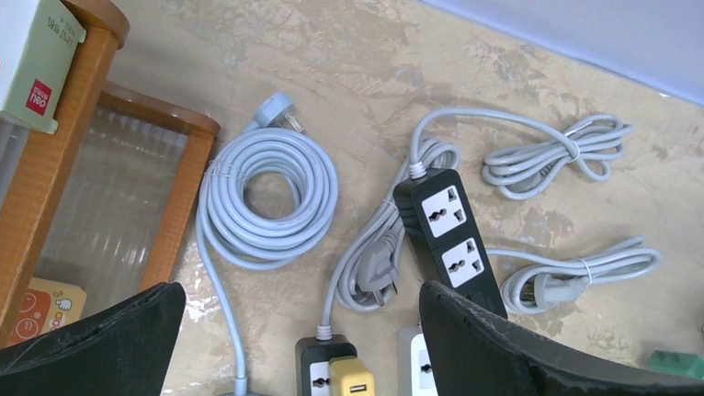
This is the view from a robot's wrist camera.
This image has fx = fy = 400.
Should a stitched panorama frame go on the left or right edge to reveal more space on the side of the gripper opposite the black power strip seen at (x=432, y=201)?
left

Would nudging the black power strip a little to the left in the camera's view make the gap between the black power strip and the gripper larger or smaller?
smaller

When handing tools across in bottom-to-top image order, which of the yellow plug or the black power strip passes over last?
the black power strip

